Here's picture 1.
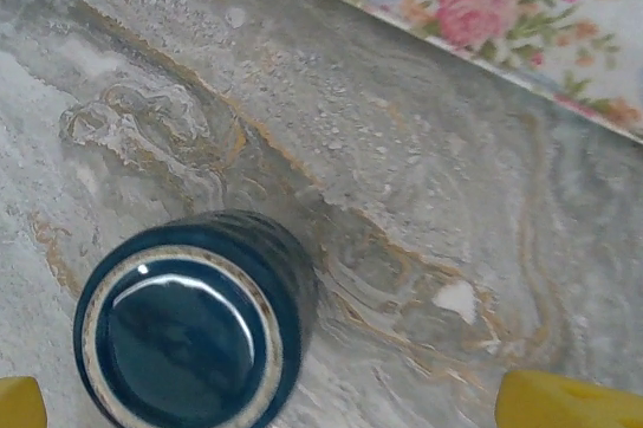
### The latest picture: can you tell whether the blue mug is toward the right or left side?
left

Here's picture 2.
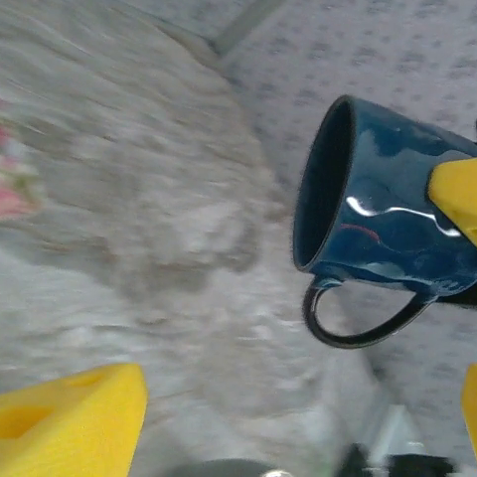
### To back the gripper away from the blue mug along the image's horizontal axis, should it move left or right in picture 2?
left

